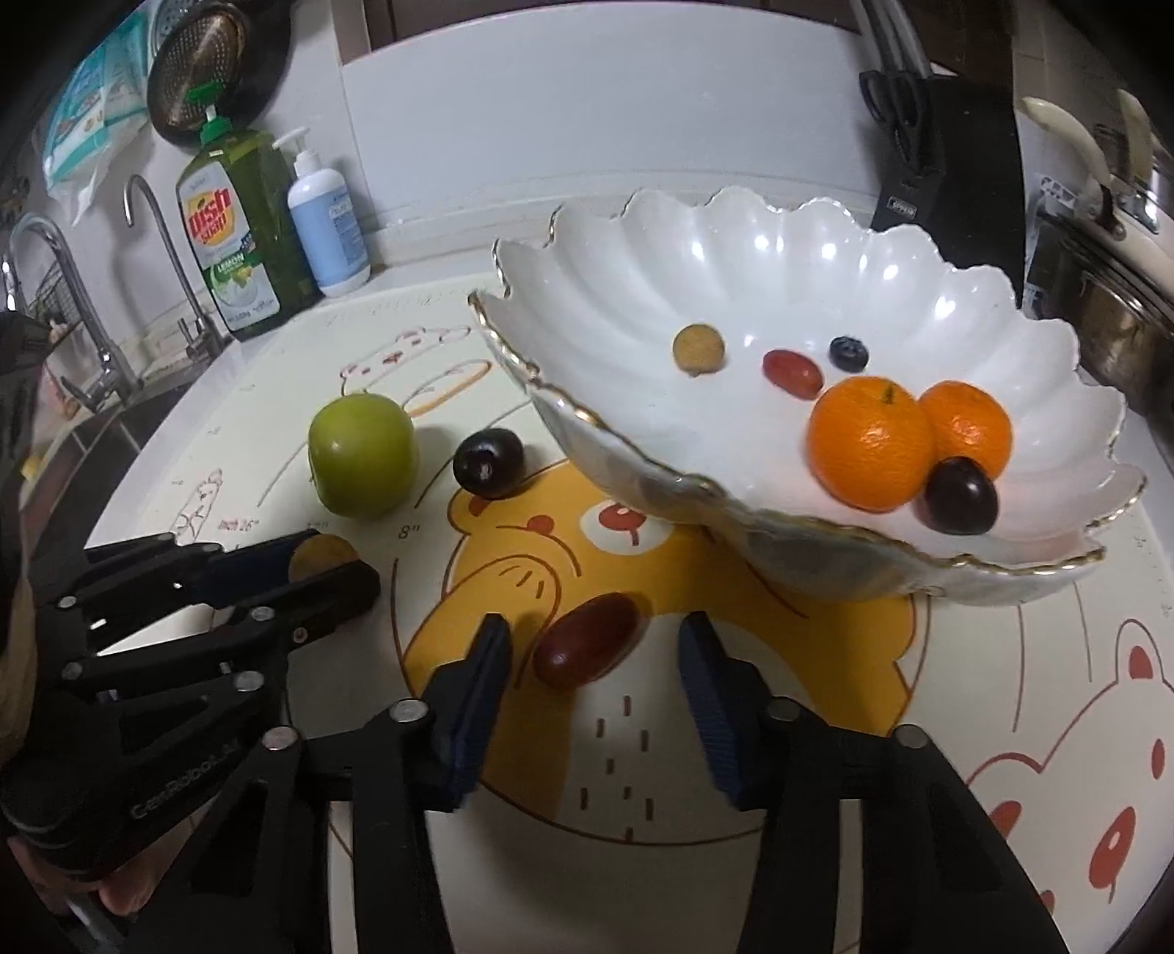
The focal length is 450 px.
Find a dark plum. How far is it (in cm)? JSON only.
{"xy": [960, 493], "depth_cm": 11.0}
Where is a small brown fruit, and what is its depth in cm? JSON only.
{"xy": [698, 348], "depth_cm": 18.6}
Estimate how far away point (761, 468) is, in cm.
15.9
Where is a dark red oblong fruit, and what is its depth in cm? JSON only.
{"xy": [585, 641], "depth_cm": 11.5}
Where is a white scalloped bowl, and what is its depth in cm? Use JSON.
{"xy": [660, 243], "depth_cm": 23.6}
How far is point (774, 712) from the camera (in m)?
0.070
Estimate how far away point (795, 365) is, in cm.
17.6
